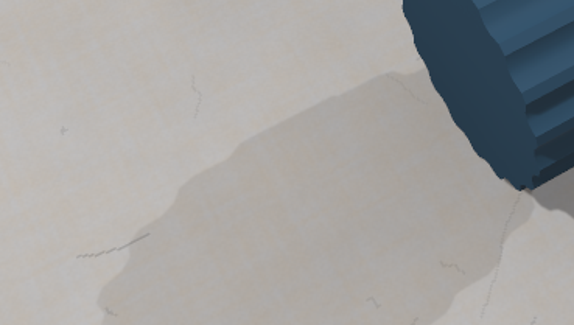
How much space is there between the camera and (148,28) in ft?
0.718

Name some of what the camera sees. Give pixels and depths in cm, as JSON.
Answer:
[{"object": "bolt", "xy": [543, 31], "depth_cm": 15.3}]

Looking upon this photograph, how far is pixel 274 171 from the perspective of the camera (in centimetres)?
19.9

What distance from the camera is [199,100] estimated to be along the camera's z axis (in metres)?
0.209

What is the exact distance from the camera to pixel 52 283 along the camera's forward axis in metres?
0.196

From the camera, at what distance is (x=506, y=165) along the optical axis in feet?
0.588

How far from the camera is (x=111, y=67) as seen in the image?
0.216 metres
